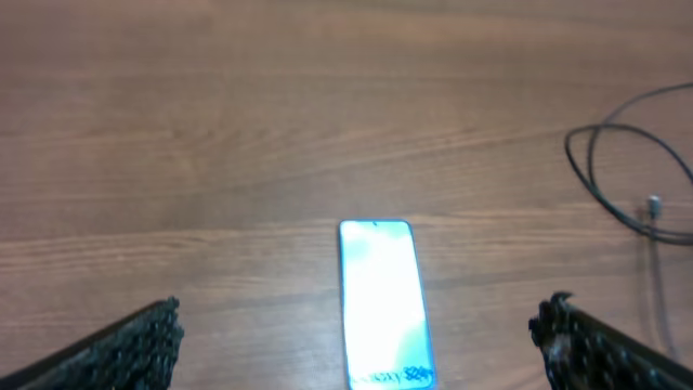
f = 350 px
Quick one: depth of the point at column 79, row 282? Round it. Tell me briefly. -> Roughly 30 centimeters from the viewpoint.
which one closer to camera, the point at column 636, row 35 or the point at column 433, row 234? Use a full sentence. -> It looks like the point at column 433, row 234 is nearer.
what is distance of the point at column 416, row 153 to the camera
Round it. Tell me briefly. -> Depth: 42 centimeters.
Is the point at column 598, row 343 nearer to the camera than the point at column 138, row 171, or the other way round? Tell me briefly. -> I'd say the point at column 598, row 343.
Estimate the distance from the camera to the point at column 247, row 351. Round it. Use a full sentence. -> The camera is 29 centimeters from the point at column 247, row 351.
